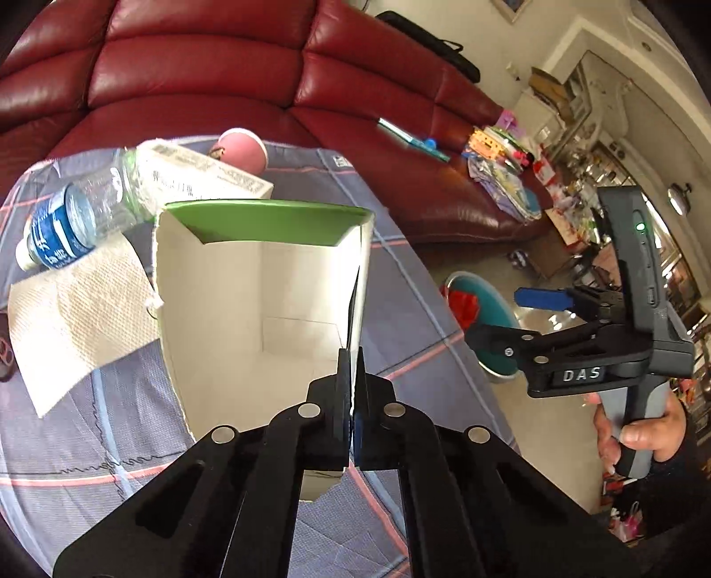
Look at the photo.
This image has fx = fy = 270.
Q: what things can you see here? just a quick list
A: open box, plastic bottle, paper towel, pink cup, red sofa, bin, second gripper
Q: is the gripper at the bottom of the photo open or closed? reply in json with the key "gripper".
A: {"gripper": "closed"}
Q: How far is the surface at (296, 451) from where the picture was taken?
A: 6.0 cm
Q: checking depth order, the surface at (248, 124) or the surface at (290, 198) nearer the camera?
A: the surface at (290, 198)
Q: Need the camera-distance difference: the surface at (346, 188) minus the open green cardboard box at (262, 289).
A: 24.4 cm
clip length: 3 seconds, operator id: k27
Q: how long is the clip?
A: the clip is 3 seconds long.
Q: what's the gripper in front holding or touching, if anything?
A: it's pinching the side wall of an open box.
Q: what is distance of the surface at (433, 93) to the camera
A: 104.6 cm
